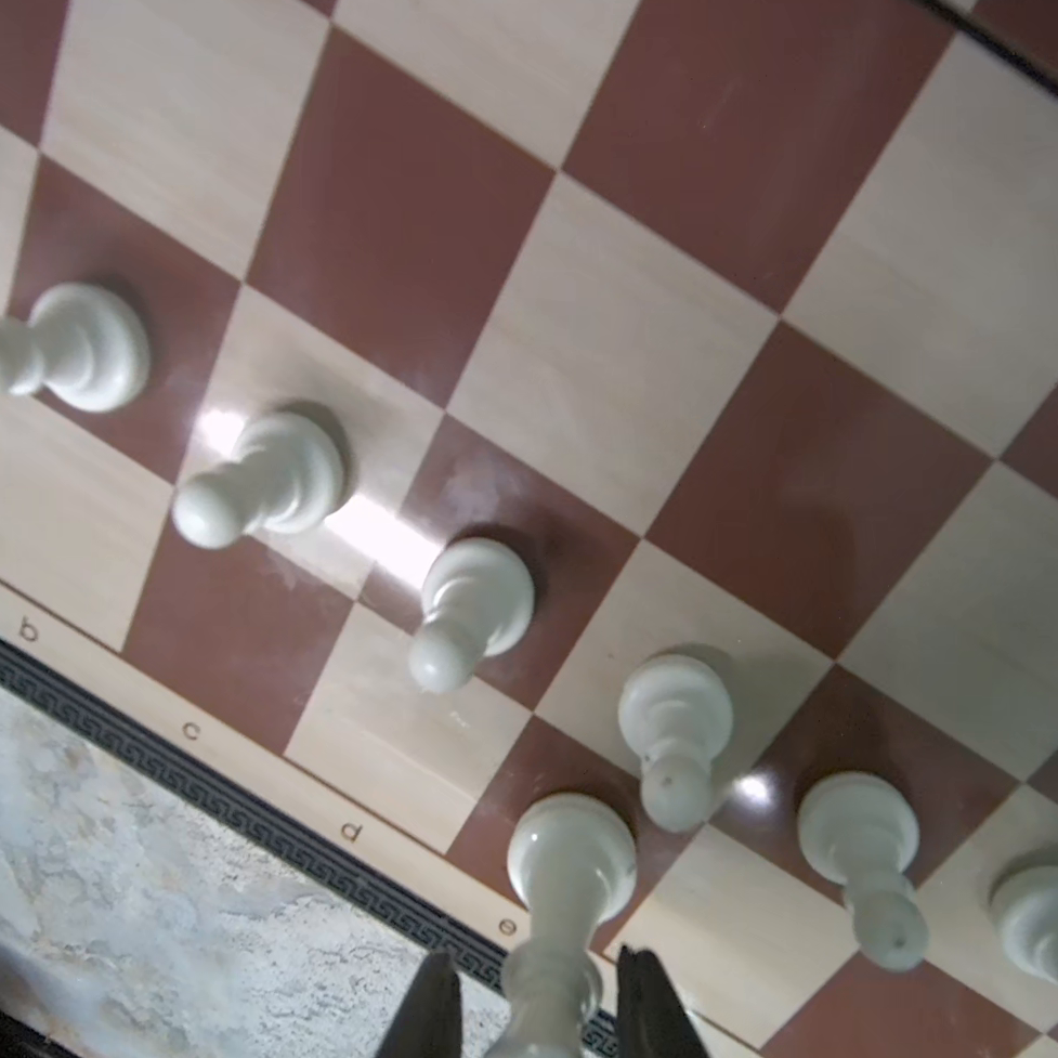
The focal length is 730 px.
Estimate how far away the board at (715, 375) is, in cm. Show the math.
Physical size ≈ 13.9 cm
Edge pixels: (384, 914), (940, 12)
Size in pixels = sqrt((940 - 384)^2 + (914 - 12)^2) = 1060 px
Depth = focal length * physical size / size in pixels = 730 * 13.9 / 1060 = 9.6 cm
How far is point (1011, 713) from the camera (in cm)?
9.8
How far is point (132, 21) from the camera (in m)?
0.089
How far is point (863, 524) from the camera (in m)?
0.094
